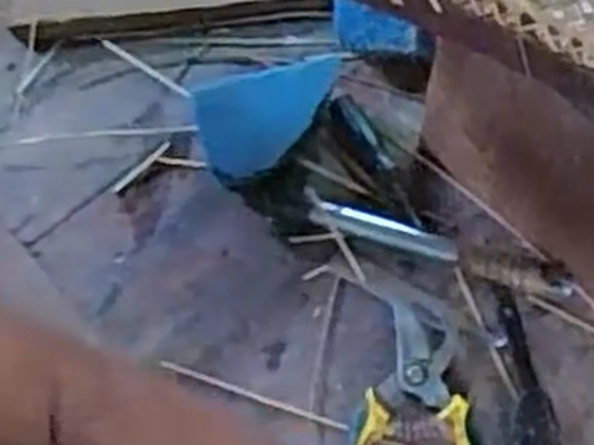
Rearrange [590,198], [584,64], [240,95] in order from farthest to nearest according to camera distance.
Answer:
[240,95], [590,198], [584,64]

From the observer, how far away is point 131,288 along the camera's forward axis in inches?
32.10

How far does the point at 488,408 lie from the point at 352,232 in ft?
0.558

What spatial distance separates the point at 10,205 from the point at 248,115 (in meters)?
0.205

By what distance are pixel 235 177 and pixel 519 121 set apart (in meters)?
0.229

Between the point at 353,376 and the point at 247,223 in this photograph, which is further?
the point at 247,223

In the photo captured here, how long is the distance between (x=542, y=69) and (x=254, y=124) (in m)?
0.235

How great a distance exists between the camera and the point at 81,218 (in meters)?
0.844

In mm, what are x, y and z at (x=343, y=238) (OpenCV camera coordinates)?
(36, 12, 802)

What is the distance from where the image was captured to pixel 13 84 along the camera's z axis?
2.964 feet

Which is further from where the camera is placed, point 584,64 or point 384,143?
point 384,143

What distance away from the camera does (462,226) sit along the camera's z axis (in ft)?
2.625

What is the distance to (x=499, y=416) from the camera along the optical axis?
72.0cm

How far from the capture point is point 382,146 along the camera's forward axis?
32.26 inches

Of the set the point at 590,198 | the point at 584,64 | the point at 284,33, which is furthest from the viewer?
the point at 284,33

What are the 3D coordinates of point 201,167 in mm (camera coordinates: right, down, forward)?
(-74, -43, 849)

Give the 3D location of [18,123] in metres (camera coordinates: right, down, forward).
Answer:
(-0.221, -0.079, 0.890)

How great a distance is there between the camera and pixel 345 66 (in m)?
0.858

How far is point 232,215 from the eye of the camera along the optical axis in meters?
0.830

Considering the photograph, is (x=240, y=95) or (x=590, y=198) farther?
(x=240, y=95)

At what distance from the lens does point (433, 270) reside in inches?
30.51

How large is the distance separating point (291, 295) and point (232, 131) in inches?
5.14

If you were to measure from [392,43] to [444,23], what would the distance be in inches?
5.70
